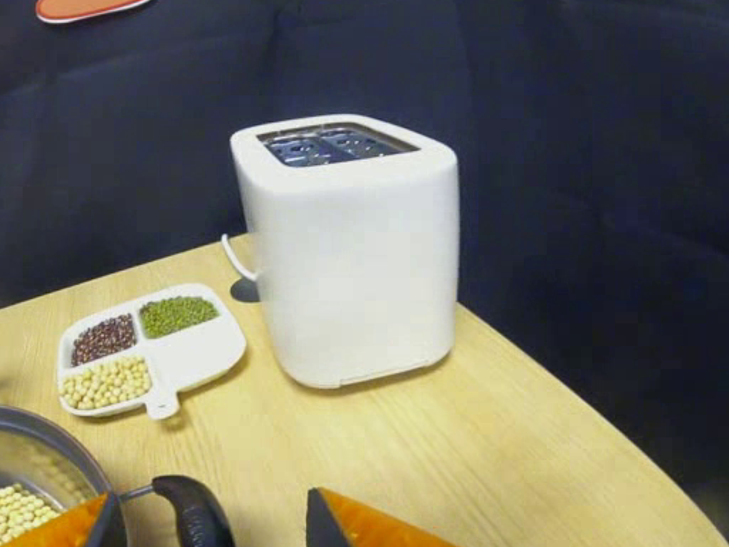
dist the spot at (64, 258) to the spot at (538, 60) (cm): 77.1
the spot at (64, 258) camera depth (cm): 50.9
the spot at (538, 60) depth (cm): 59.5
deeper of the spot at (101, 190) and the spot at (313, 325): spot at (101, 190)
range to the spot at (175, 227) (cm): 58.3
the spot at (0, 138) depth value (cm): 40.4
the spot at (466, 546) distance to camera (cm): 18.5
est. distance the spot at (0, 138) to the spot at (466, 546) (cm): 63.8
